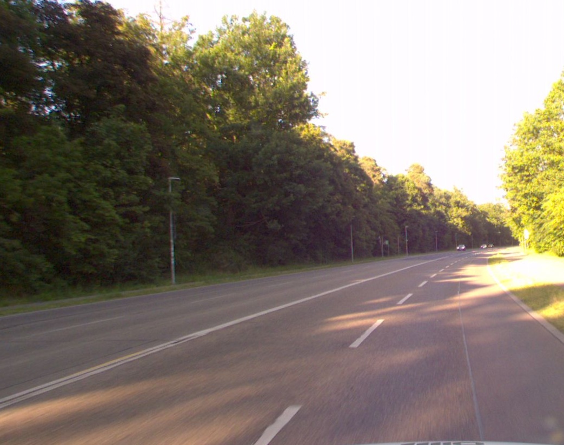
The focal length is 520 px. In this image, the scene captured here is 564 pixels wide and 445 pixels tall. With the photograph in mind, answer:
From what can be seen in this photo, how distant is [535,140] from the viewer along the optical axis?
52429 mm

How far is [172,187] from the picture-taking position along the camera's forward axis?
29.7 metres

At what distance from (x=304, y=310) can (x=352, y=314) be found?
1.75m

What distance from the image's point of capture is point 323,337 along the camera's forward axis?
9003mm

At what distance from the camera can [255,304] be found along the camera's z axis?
49.4ft

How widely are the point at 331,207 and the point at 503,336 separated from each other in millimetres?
37575

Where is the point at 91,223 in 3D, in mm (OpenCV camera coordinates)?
(-7389, 119, 25036)

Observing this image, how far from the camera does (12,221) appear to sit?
19439 millimetres

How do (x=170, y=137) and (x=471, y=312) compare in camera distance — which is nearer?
(x=471, y=312)

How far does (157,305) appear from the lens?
16.4 metres

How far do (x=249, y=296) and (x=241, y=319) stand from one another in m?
6.22

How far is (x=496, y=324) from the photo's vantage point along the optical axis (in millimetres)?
9221

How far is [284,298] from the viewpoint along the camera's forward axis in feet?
54.7

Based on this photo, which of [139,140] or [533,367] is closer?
[533,367]

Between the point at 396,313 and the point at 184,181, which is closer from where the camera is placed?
the point at 396,313

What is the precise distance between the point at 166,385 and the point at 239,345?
2.25 metres

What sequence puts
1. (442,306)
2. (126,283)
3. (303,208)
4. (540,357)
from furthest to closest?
1. (303,208)
2. (126,283)
3. (442,306)
4. (540,357)

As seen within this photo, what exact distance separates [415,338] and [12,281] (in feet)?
56.2

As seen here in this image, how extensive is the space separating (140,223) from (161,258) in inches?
183

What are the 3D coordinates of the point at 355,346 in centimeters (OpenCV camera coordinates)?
(113, 185, 782)

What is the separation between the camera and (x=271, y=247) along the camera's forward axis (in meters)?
43.2

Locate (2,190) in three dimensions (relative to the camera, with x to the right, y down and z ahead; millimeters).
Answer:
(-8374, -959, 20069)

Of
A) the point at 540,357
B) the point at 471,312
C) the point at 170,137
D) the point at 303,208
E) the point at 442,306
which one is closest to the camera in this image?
the point at 540,357
